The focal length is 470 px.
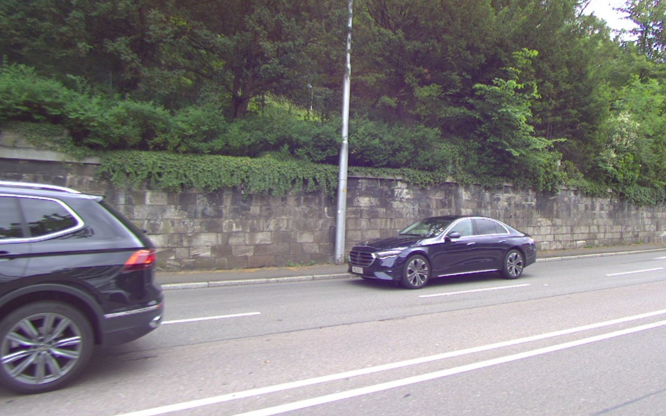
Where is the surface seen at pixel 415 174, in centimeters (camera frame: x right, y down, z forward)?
(251, -98, 1416)

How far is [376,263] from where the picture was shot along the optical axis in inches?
399

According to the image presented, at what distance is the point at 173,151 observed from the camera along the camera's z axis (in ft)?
35.7

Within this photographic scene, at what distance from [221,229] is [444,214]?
7.19 m

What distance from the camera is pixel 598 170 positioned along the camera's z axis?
19.3 m

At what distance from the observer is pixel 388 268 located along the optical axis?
988 centimetres

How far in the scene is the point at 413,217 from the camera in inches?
565

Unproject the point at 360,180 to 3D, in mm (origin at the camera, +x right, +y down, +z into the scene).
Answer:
(787, -774, 13431)

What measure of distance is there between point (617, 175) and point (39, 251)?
73.1ft

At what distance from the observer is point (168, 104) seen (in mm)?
12943

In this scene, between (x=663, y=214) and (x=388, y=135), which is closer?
(x=388, y=135)

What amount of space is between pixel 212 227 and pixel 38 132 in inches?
154

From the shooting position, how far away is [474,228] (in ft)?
36.5

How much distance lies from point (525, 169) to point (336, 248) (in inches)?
342

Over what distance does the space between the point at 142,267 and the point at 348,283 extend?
18.6ft

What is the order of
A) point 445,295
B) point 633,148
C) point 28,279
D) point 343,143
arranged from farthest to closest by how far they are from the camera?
1. point 633,148
2. point 343,143
3. point 445,295
4. point 28,279

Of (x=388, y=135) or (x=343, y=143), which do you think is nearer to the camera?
(x=343, y=143)

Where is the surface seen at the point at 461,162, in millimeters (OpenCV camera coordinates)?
(4270, -1452, 15327)

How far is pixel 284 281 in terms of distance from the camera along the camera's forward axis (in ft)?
33.4

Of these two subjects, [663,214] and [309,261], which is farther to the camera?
[663,214]

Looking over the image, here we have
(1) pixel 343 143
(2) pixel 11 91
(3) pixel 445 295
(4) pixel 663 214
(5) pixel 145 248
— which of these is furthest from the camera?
(4) pixel 663 214

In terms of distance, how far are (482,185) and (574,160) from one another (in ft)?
21.1

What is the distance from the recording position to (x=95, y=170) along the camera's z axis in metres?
10.1
